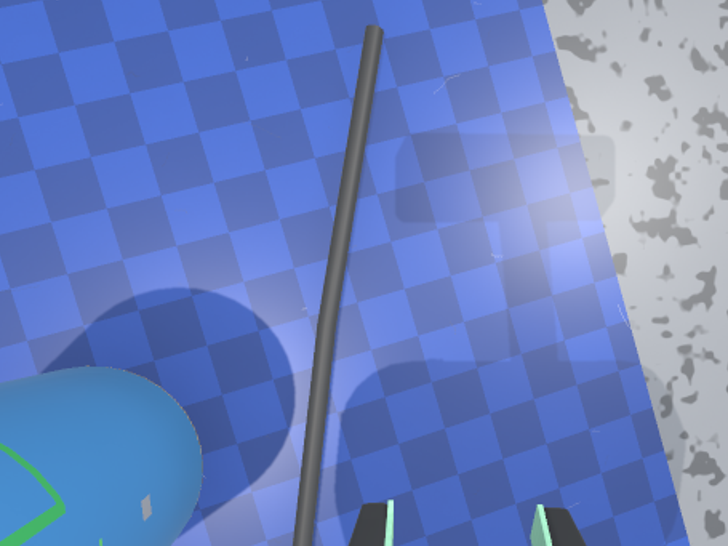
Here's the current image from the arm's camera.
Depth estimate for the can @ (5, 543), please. Looking through the camera, the can @ (5, 543) is about 3.2 inches away.
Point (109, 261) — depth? In camera coordinates, point (109, 261) has a depth of 6.9 inches.
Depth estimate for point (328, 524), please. The camera's distance to point (328, 524) comes out to 6.8 inches.
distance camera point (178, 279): The depth of point (178, 279) is 6.9 inches.
